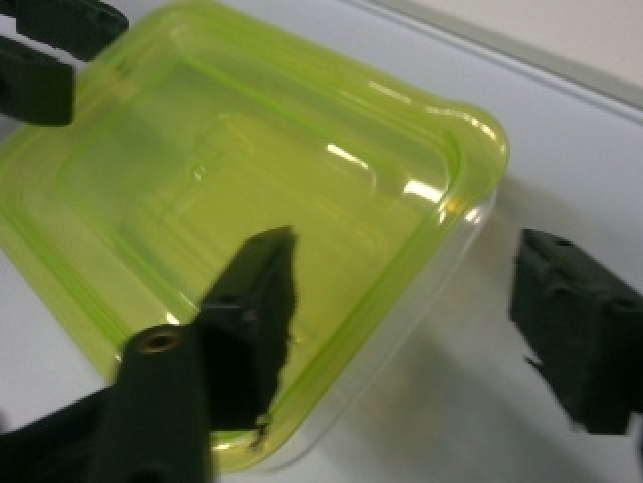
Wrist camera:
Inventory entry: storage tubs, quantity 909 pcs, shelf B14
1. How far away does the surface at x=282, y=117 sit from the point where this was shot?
19.6 cm
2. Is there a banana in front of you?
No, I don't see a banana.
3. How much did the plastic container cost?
Can't tell from the photo.
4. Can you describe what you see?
I see a clear plastic container with a translucent yellow-green lid on a pale surface, with dark gripper fingers around it.
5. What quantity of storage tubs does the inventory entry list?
The entry lists 909 pcs of storage tubs.
